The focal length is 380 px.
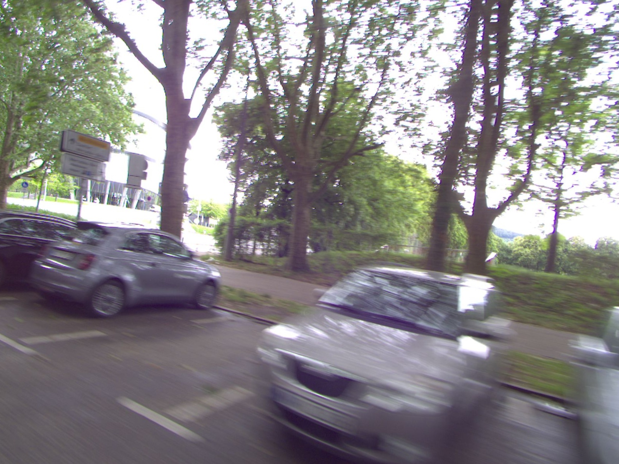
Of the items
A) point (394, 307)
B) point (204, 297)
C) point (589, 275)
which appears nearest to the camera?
point (394, 307)

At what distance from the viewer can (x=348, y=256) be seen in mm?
20671

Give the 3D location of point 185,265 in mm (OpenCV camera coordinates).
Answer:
(-2427, 631, 7337)

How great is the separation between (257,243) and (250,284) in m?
6.32

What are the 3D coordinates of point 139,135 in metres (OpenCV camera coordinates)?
(-15.68, -8.56, 34.55)

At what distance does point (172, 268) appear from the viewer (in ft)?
23.1

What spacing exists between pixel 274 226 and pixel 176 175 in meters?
8.52

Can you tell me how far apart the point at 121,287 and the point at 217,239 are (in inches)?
581

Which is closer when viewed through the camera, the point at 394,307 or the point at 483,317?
the point at 483,317

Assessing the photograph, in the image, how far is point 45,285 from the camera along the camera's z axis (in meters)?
5.75

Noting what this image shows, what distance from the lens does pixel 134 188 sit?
13.6 metres

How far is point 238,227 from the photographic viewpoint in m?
19.1

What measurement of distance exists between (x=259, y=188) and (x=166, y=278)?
15.7 m

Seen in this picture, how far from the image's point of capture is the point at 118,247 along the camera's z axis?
6.15 m

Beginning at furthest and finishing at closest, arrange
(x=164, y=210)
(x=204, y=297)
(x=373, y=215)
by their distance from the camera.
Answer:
(x=373, y=215)
(x=164, y=210)
(x=204, y=297)

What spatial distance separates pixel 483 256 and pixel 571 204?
11.7 meters

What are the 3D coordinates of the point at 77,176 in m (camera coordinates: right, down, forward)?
(-7.97, -1.85, 12.72)

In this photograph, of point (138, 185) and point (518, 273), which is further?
point (518, 273)

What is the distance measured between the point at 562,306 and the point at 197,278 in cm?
1339

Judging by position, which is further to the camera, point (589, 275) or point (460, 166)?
point (589, 275)

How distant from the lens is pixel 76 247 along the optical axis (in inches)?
230

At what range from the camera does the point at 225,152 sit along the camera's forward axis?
24.8 metres

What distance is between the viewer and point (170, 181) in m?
10.0
